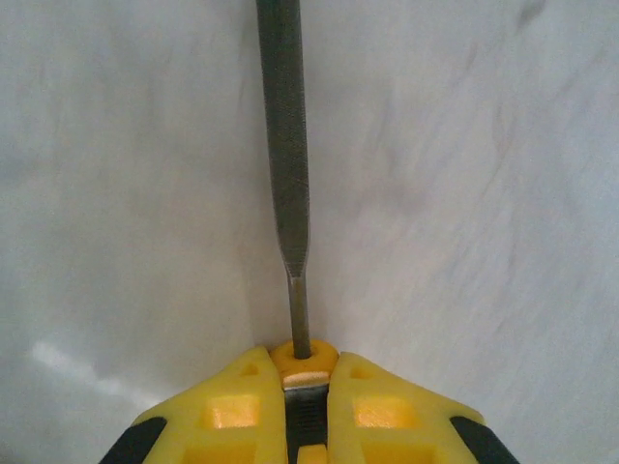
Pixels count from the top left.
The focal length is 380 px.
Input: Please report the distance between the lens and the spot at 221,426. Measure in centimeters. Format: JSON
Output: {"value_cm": 6.9}
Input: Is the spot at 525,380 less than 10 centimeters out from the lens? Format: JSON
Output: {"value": false}
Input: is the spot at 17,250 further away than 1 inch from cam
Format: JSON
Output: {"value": true}
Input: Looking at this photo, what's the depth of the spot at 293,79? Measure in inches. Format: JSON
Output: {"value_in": 2.6}
